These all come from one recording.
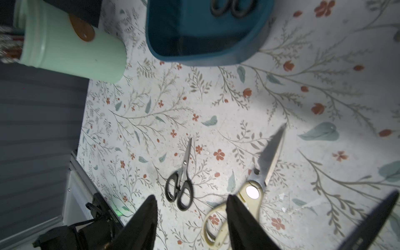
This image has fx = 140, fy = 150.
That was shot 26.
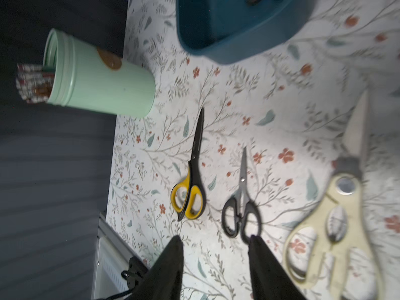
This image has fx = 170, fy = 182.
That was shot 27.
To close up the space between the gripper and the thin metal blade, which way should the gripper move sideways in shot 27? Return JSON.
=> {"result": "right"}
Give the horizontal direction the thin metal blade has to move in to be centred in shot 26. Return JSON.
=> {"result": "left"}
